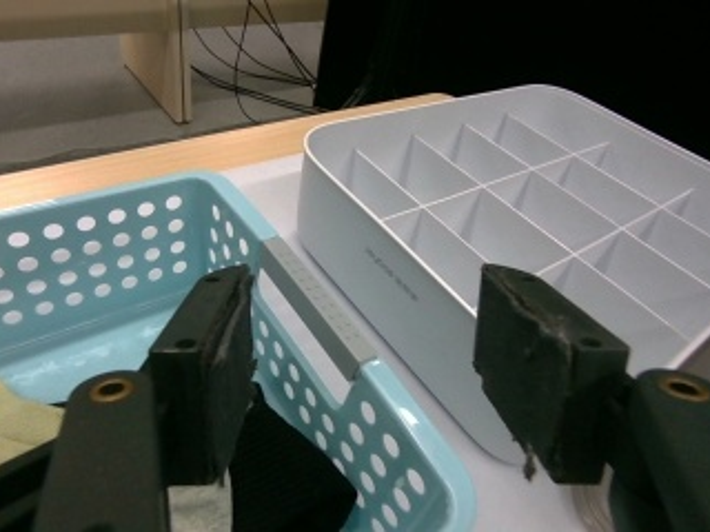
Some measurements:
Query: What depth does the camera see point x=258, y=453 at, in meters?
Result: The z-distance from the camera to point x=258, y=453 is 0.218 m.
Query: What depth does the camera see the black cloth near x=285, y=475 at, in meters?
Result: The z-distance from the camera to the black cloth near x=285, y=475 is 0.211 m.
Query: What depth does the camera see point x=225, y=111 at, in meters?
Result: The z-distance from the camera to point x=225, y=111 is 1.740 m.
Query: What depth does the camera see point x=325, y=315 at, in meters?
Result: The z-distance from the camera to point x=325, y=315 is 0.199 m.
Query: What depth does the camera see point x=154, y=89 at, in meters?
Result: The z-distance from the camera to point x=154, y=89 is 1.730 m.
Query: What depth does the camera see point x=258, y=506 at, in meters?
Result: The z-distance from the camera to point x=258, y=506 is 0.201 m.
